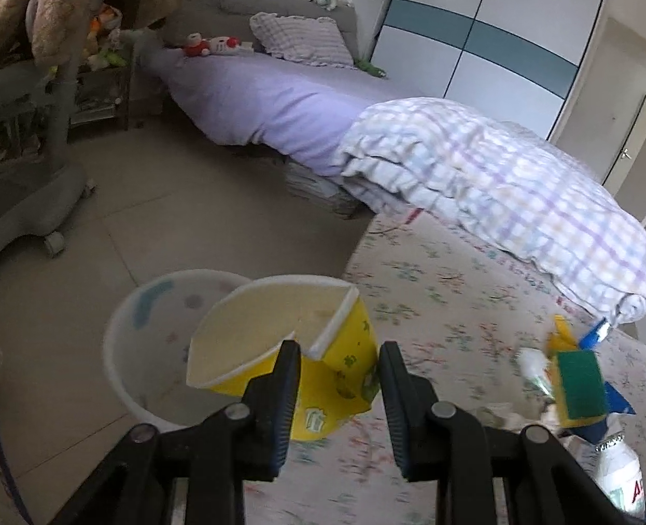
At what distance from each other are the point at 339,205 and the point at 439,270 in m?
0.670

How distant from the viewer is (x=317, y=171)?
779mm

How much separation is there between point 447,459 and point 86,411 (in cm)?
59.8

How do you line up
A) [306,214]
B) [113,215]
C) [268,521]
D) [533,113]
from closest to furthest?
[268,521] → [113,215] → [306,214] → [533,113]

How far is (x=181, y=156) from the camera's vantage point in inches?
44.55

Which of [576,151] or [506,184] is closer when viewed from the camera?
[506,184]

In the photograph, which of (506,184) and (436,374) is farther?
(506,184)

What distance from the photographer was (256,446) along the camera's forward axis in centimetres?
6.6

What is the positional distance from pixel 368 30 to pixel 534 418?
9.622 feet

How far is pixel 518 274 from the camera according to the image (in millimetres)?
465

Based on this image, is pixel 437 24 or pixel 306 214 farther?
pixel 437 24

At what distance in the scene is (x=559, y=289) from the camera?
444mm

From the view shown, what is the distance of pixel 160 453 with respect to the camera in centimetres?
6.2

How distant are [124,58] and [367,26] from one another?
203.7 cm

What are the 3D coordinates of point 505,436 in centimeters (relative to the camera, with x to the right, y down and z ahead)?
(4.6, 4.5, 6.3)

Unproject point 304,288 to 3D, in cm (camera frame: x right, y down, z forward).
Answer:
(-0.8, 1.1, 13.9)

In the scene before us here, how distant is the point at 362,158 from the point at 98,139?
127.9 cm

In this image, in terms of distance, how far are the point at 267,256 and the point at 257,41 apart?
1.252m

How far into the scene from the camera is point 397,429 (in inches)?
2.99

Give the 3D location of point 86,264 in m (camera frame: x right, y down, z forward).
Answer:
(-0.585, -0.001, 0.629)

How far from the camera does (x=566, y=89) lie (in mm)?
1517

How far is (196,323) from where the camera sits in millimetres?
351

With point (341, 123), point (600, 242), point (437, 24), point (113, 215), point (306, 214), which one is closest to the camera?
point (600, 242)
